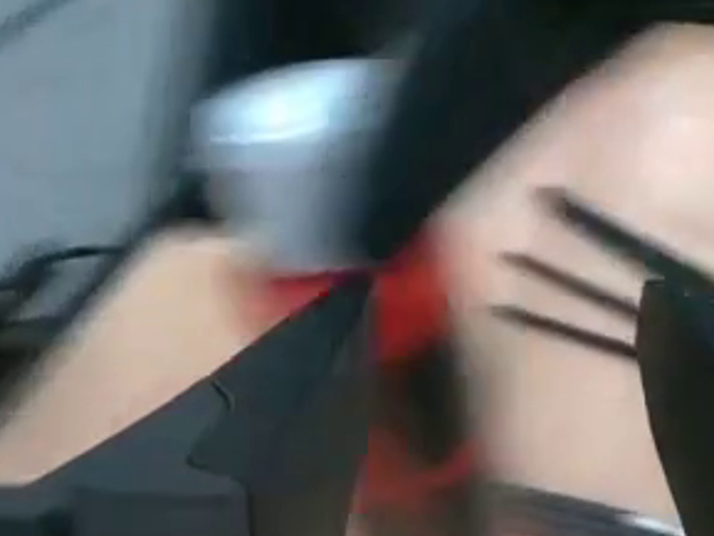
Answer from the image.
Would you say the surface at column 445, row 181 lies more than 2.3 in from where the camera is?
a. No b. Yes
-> b
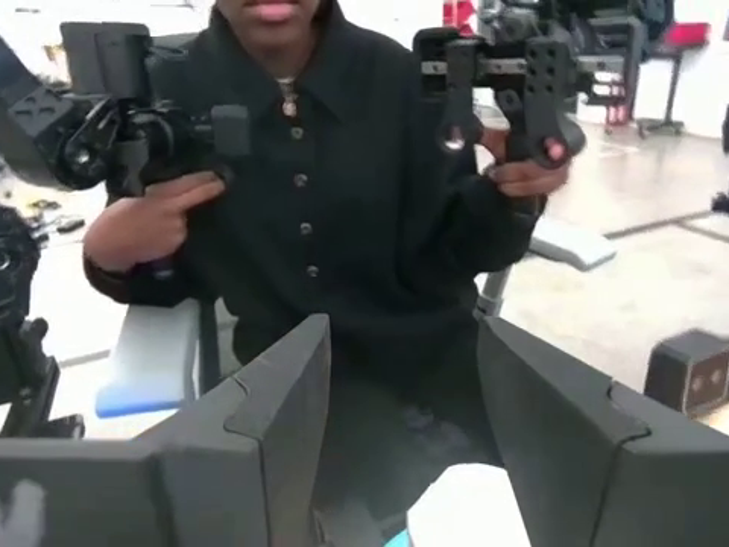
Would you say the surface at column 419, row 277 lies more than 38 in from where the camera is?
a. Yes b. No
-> b
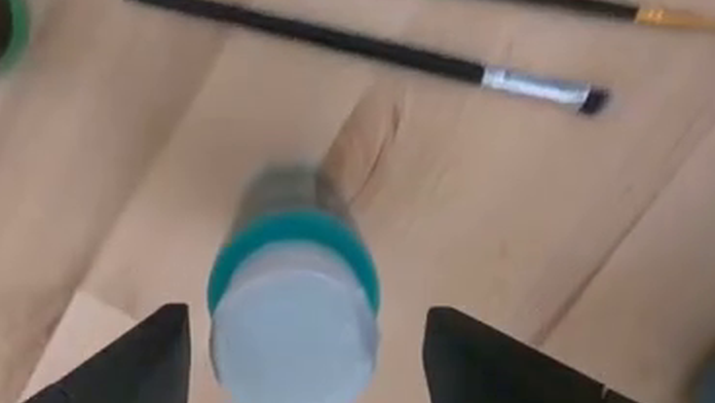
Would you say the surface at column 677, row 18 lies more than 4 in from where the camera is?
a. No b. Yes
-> b
